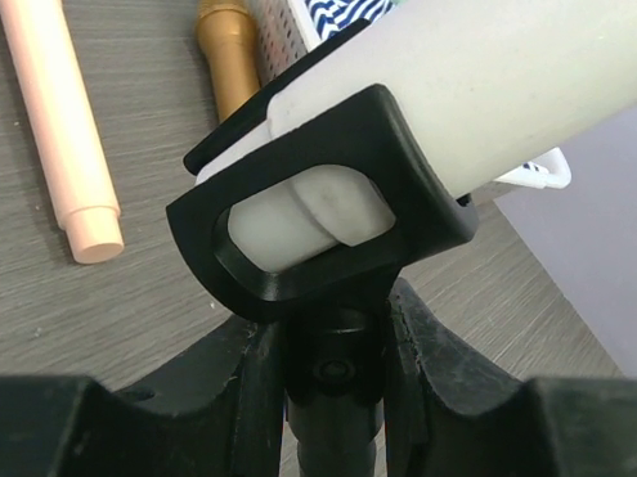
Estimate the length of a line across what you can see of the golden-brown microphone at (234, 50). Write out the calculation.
Real span ~ 3.8 cm
Endpoints: (206, 58), (255, 45)
Apparent span = sqrt((255 - 206)**2 + (58 - 45)**2) = 51 px
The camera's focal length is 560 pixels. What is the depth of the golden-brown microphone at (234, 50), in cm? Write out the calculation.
Depth = focal length * real span / apparent span = 560 * 3.8 / 51 = 41.7 cm
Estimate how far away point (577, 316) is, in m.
0.566
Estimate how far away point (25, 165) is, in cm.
30.2
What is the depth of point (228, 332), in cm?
10.5
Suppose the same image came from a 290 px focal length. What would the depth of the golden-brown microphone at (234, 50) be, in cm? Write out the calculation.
Depth = focal length * real span / apparent span = 290 * 3.8 / 51 = 21.6 cm
